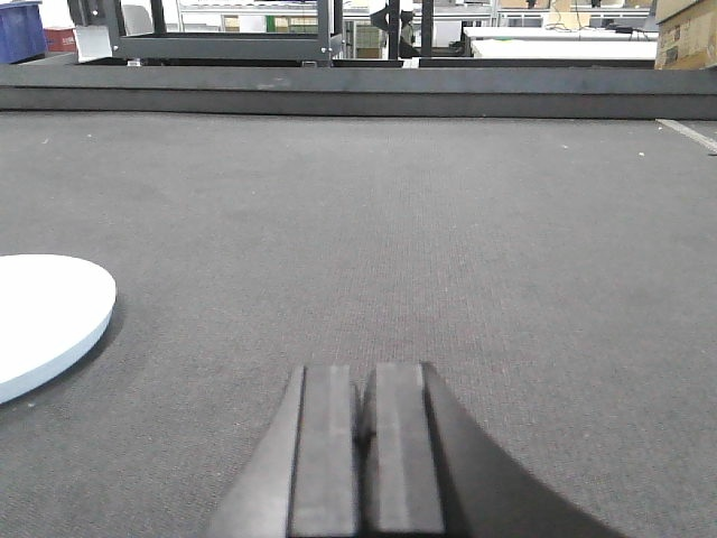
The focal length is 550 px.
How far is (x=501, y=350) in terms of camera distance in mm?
362

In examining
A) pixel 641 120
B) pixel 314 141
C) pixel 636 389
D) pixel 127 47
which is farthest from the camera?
pixel 127 47

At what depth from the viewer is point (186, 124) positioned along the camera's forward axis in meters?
0.904

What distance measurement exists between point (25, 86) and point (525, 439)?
1029 mm

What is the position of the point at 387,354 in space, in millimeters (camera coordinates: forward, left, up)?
(358, -19, -67)

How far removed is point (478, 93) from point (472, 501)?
3.040ft

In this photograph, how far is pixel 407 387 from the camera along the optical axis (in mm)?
105

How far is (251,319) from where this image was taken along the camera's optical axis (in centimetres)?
39.6

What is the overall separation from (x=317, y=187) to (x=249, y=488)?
1.890ft

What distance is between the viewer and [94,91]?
975 millimetres

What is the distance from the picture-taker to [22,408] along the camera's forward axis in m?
0.314

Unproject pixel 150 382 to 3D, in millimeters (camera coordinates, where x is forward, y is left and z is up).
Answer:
(334, 124, -79)

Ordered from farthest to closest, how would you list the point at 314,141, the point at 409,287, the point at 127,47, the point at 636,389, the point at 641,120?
the point at 127,47
the point at 641,120
the point at 314,141
the point at 409,287
the point at 636,389

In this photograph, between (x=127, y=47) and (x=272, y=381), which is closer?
(x=272, y=381)

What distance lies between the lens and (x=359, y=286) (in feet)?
1.435

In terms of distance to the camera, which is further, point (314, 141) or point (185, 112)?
point (185, 112)

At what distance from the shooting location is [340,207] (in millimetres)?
588

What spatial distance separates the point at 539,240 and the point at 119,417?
1.228ft

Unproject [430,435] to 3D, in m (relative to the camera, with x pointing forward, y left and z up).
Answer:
(0.091, -0.012, -0.030)

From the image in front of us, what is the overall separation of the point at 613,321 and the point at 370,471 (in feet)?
1.156

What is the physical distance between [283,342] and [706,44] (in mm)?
890

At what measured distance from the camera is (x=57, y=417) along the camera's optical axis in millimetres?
308

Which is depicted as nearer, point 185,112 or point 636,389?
point 636,389
